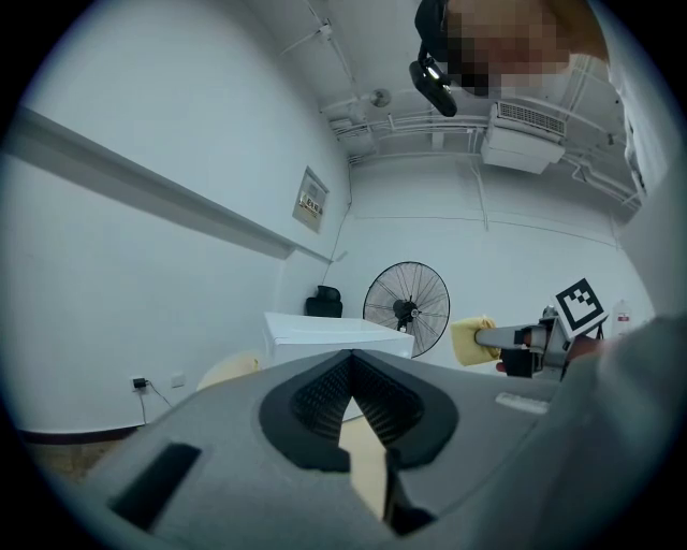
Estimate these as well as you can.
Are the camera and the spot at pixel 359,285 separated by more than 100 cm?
Yes
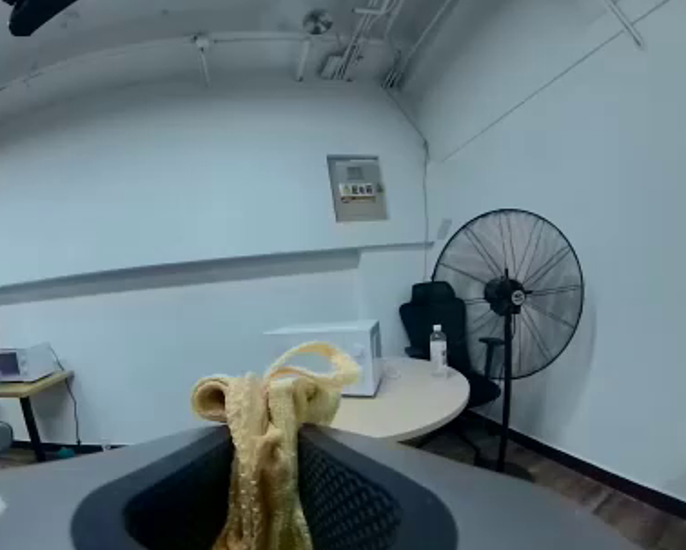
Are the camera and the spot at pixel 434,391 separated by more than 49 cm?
Yes
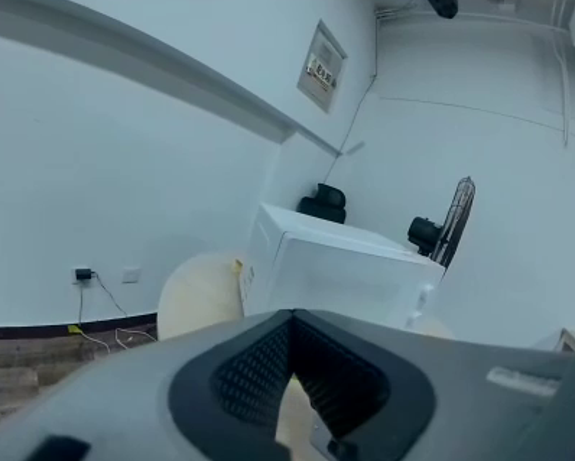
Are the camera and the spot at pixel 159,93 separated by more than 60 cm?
Yes
